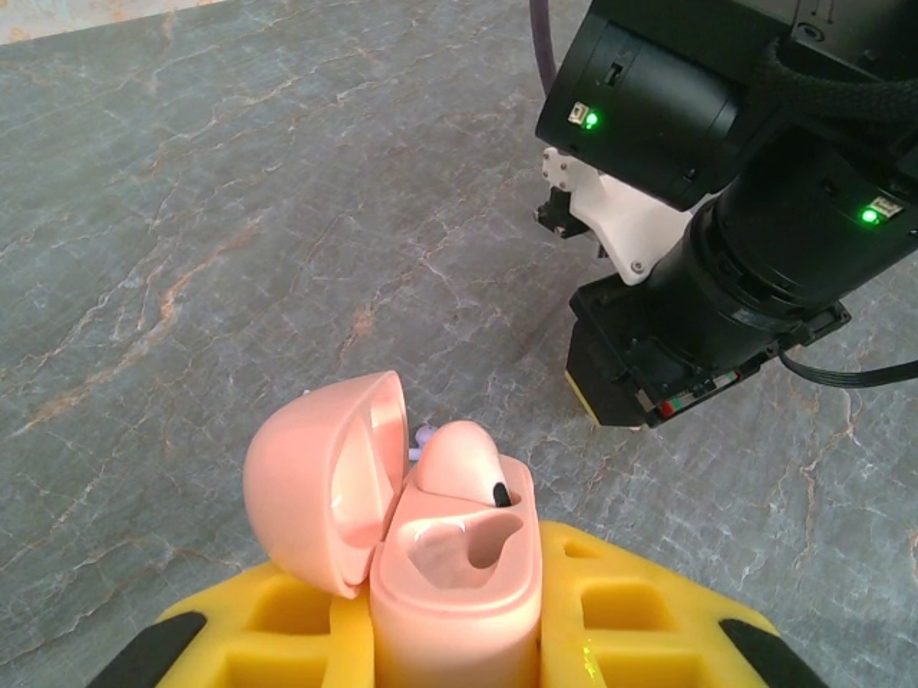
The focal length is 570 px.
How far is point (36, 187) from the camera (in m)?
0.359
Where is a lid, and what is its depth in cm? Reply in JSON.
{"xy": [326, 462], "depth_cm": 6.3}
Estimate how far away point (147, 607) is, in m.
0.252
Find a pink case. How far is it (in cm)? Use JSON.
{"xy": [451, 562], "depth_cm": 7.1}
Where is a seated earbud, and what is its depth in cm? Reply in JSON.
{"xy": [461, 459], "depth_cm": 8.1}
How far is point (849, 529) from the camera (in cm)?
31.7
